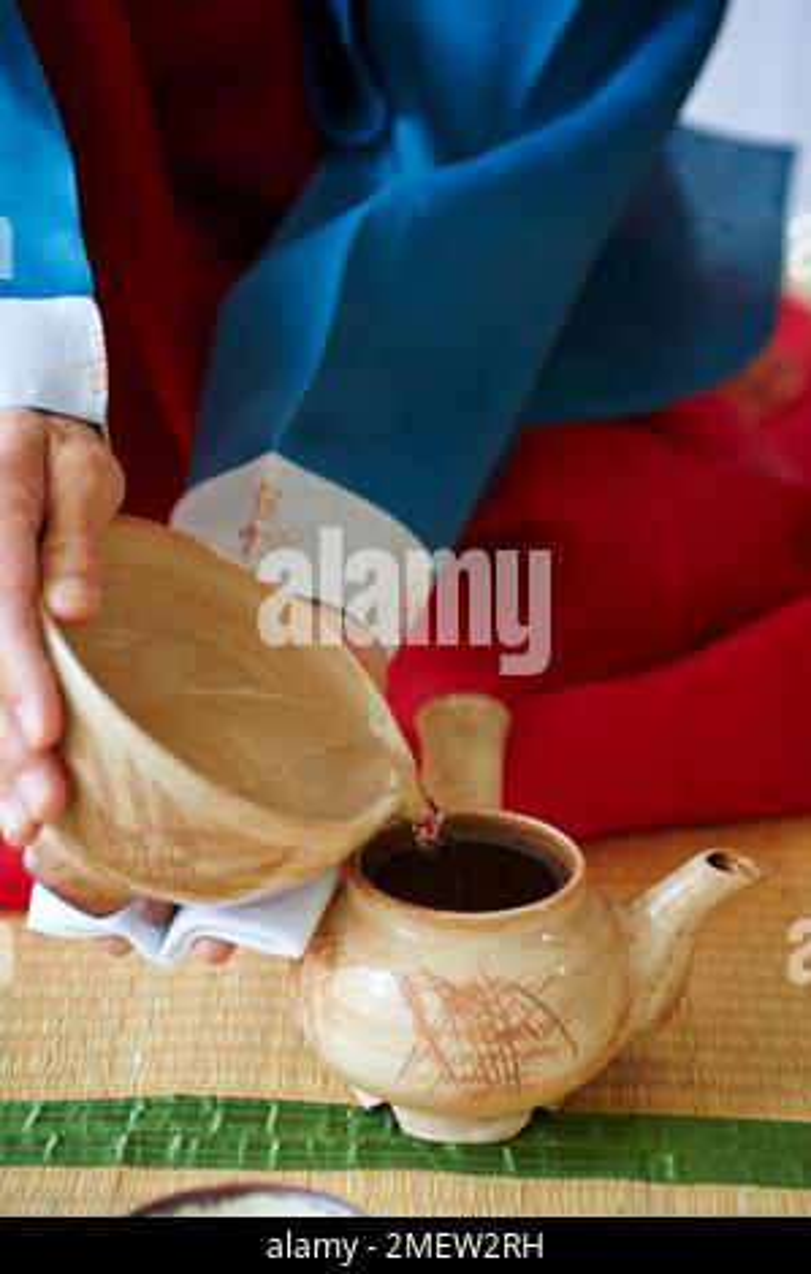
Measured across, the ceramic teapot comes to 0.14 meters.
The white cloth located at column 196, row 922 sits 0.88 meters from the camera.
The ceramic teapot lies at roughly 0.87 meters from the camera.
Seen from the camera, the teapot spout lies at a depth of 0.91 meters.
